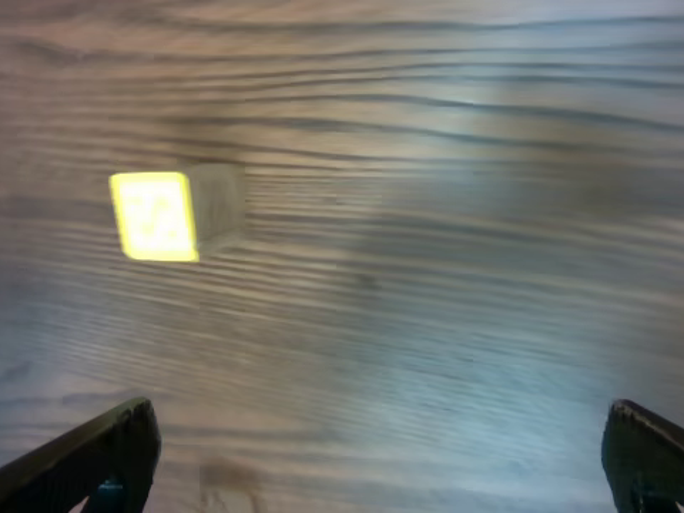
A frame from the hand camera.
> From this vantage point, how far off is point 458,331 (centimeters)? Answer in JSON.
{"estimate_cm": 16.0}
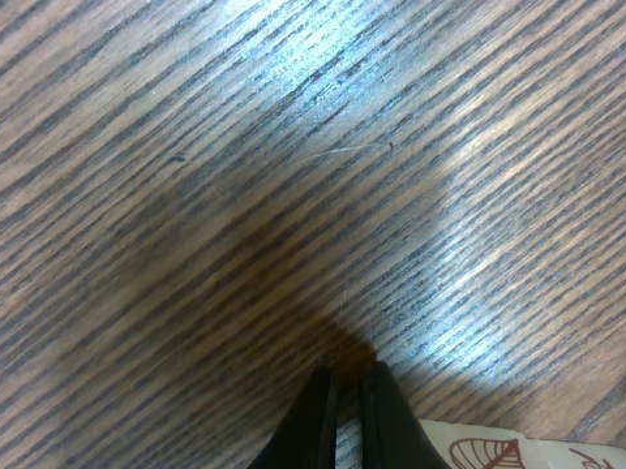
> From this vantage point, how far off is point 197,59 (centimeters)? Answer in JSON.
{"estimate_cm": 8.6}
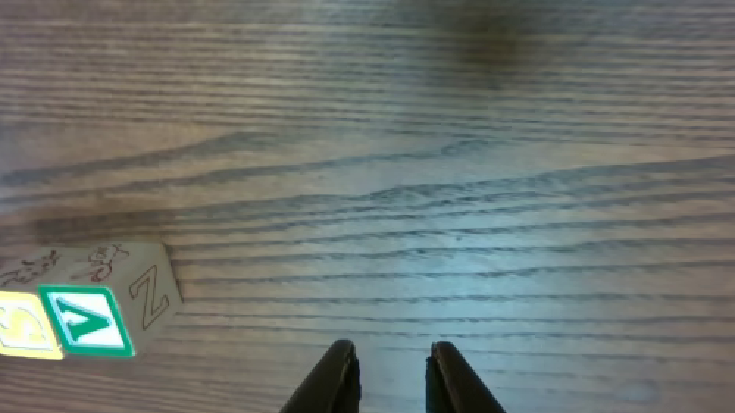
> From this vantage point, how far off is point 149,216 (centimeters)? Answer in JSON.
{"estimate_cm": 18.3}
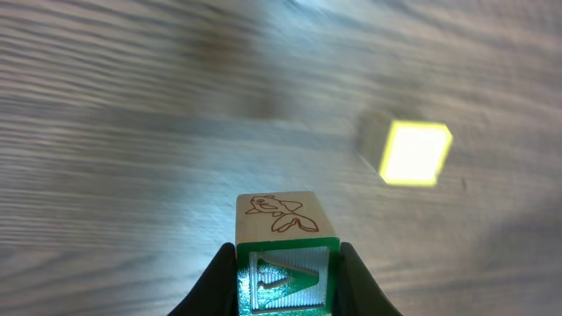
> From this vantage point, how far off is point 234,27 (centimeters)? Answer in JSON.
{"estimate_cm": 13.7}
